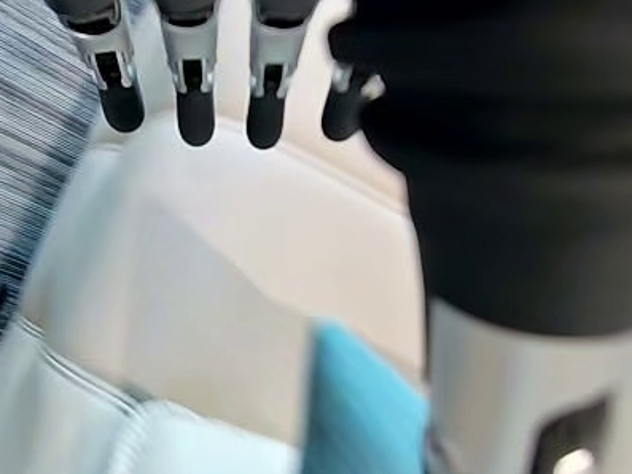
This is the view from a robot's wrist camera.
distance camera the surface at <489, 167>
Roughly is fine. Answer: 0.06m
How much farther from the camera is the surface at <115, 320> than the surface at <379, 139>? Roughly is fine. Answer: 0.25m
If I'm looking through this camera, how far away is the surface at <215, 342>? Roughly is fine. Answer: 0.32m
As seen in the photo, which lies farther from the camera: the surface at <112, 369> or the surface at <435, 404>? Answer: the surface at <112, 369>
How far does the camera sit from the surface at <557, 357>? Roughly is fine. Answer: 0.07m
